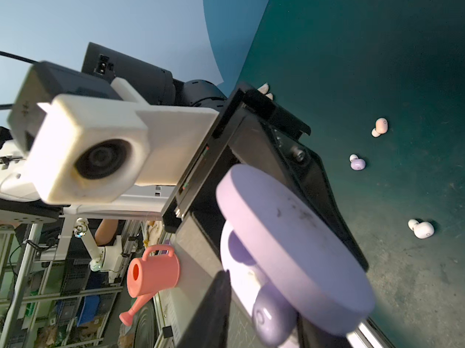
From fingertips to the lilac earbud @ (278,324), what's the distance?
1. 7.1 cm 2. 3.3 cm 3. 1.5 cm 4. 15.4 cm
3
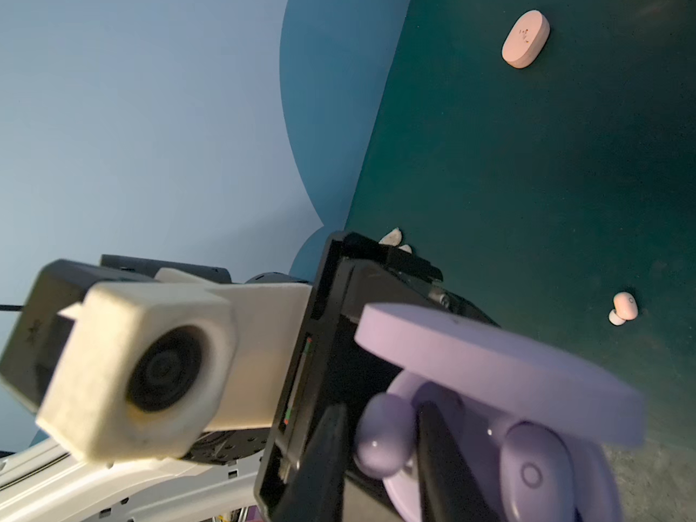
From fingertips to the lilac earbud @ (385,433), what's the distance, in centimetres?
0.9 cm
